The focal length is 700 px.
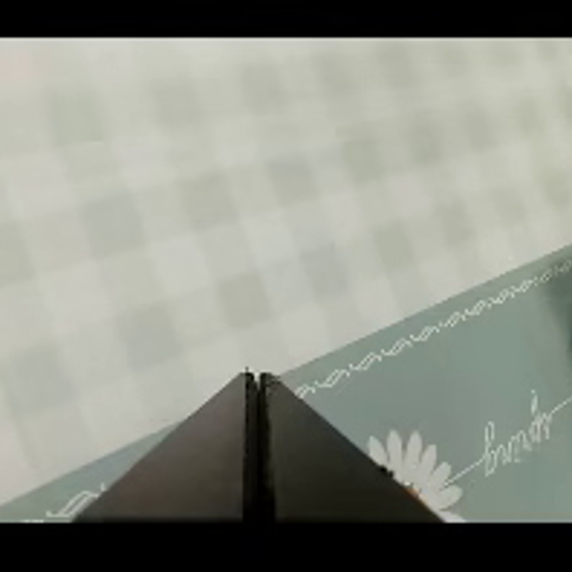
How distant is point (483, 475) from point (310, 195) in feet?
0.876

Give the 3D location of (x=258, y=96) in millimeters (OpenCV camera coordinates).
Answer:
(-21, -146, 537)

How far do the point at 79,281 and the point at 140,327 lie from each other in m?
0.049

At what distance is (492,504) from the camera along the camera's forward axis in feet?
1.853

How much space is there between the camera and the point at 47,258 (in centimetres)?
42.7

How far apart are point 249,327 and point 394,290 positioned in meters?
0.138

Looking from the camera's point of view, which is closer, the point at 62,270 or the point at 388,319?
the point at 62,270

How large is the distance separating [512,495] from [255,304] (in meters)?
0.276

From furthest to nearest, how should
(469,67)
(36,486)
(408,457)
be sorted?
1. (469,67)
2. (408,457)
3. (36,486)

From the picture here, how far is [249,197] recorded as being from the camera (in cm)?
51.4

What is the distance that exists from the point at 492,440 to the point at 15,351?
38.5cm

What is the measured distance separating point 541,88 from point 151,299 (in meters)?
0.493

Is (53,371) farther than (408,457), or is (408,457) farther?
(408,457)

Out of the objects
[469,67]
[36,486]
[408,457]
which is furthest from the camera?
[469,67]

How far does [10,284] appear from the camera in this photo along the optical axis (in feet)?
1.353

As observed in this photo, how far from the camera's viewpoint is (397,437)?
533 mm

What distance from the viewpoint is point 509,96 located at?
69.6 centimetres

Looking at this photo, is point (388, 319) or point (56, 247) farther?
point (388, 319)

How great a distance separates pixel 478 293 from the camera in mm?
612

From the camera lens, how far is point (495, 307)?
0.619 meters

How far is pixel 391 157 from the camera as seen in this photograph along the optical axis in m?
0.596

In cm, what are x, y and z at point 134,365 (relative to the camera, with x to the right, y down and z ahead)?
(-9.7, 5.1, 44.2)

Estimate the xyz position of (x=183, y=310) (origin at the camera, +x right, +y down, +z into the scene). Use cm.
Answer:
(-6.9, 1.7, 46.7)
